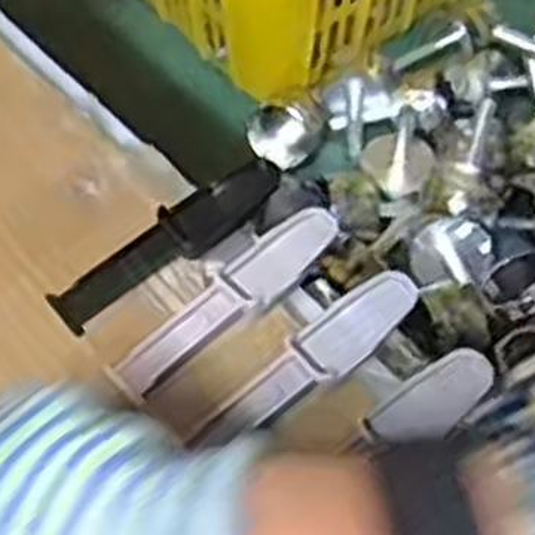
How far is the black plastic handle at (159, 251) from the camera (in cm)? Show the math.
Edge pixels: (56, 314), (280, 171)
Actual size ≈ 10.3 cm
Size in the image = sqrt((280 - 56)^2 + (314 - 171)^2) = 266 px
Focal length ≈ 1150 px
Depth = focal length * actual size / size in the image = 1150 * 10.3 / 266 = 44.5 cm
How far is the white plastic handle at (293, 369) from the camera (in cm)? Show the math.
Edge pixels: (205, 444), (411, 279)
Actual size ≈ 9.2 cm
Size in the image = sqrt((411 - 205)^2 + (444 - 279)^2) = 264 px
Depth = focal length * actual size / size in the image = 1150 * 9.2 / 264 = 40.1 cm
